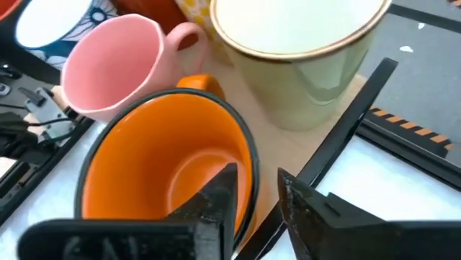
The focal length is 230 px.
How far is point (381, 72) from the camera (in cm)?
18.3
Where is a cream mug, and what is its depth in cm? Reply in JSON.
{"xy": [298, 40], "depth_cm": 11.1}
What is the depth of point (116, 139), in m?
0.153
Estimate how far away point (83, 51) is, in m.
0.188
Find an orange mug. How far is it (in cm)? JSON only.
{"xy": [175, 137], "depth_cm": 17.4}
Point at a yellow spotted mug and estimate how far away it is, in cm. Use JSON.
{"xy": [194, 13], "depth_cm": 18.6}
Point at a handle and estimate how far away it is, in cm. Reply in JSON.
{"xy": [204, 82], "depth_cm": 16.1}
